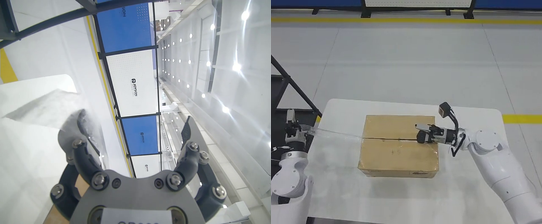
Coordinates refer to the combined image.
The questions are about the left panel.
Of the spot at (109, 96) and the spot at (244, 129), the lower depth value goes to the spot at (109, 96).
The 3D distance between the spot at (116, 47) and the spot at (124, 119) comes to 5.4 ft.
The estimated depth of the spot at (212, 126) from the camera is 28.3 ft.
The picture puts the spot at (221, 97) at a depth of 25.2 ft.
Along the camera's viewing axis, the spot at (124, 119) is 8.9 ft out.
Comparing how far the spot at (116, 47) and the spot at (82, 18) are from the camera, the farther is the spot at (116, 47).
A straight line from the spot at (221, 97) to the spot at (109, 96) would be 29.5 ft long.
